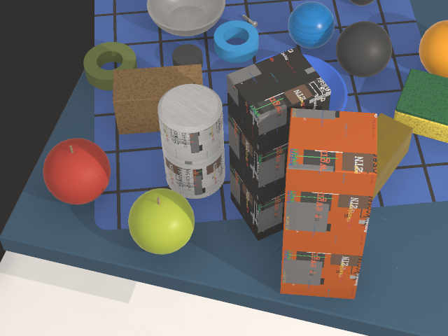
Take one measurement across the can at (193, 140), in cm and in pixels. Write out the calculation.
Physical size ≈ 6.4 cm
Edges: (162, 142), (223, 139)
Size in the image = √((223 − 162)² + (142 − 139)²) = 61 px
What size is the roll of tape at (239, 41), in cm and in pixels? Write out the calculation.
Physical size ≈ 5.3 cm
Edges: (214, 41), (257, 41)
Size in the image = 257 − 214 = 43 px
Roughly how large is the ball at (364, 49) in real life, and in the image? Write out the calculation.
Physical size ≈ 6.5 cm
Edges: (364, 21), (364, 77)
Size in the image = 77 − 21 = 56 px
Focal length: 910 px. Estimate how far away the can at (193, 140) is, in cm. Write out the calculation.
Distance = focal length × physical size ÷ size in the image = 910 × 6.4 ÷ 61 = 95.5 cm
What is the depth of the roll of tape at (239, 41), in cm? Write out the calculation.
Distance = focal length × physical size ÷ size in the image = 910 × 5.3 ÷ 43 = 112.2 cm
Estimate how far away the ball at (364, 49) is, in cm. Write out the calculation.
Distance = focal length × physical size ÷ size in the image = 910 × 6.5 ÷ 56 = 105.6 cm
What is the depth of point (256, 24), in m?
1.157
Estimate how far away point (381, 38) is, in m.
1.058
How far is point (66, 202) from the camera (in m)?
0.977
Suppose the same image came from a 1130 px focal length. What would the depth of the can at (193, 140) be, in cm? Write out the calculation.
Distance = focal length × physical size ÷ size in the image = 1130 × 6.4 ÷ 61 = 118.6 cm
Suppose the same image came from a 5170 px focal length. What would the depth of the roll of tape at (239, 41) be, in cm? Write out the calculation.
Distance = focal length × physical size ÷ size in the image = 5170 × 5.3 ÷ 43 = 637.2 cm
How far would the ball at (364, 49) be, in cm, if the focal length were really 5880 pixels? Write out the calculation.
Distance = focal length × physical size ÷ size in the image = 5880 × 6.5 ÷ 56 = 682.5 cm
